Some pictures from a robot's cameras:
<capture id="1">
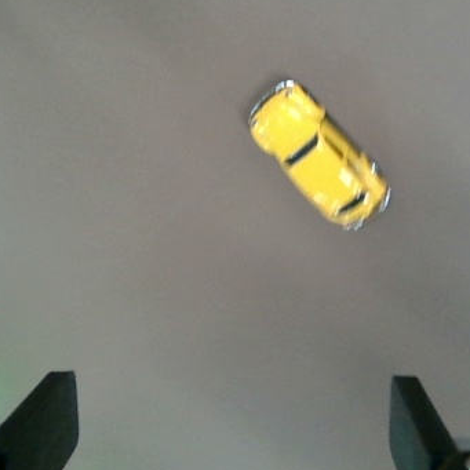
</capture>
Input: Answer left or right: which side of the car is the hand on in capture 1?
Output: Left.
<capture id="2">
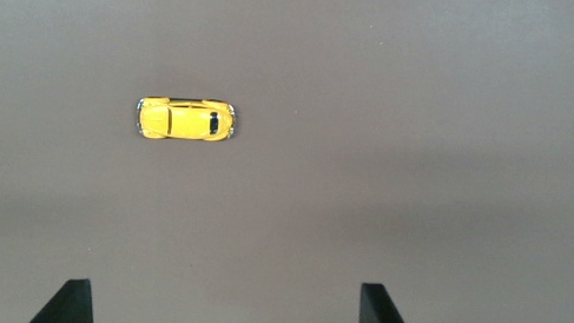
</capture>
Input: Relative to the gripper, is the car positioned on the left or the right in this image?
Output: Left.
